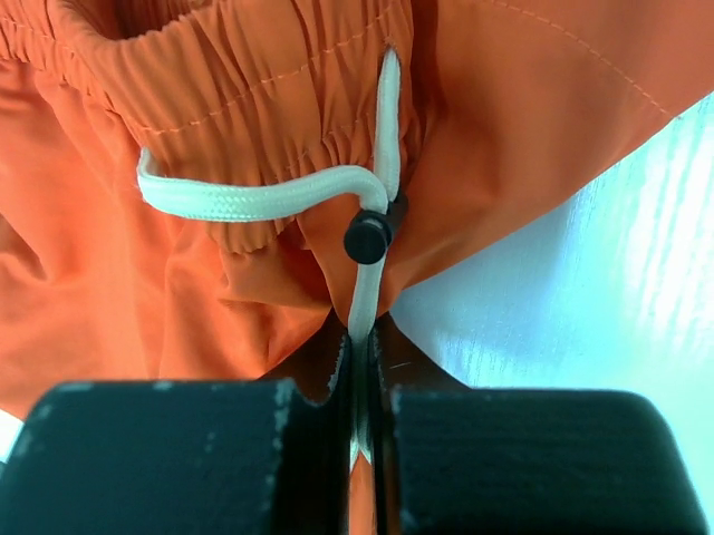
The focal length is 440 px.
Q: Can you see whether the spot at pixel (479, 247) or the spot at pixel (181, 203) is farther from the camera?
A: The more distant is the spot at pixel (479, 247).
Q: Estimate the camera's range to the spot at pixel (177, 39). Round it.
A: Close to 10 cm.
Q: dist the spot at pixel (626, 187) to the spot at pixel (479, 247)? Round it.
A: Straight line: 4 cm.
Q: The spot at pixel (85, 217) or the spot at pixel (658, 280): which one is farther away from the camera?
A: The spot at pixel (85, 217), it's more distant.
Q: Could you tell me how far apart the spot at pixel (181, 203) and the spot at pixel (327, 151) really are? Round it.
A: About 4 cm, straight-line.
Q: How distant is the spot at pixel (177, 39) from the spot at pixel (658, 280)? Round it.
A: It's about 14 cm.
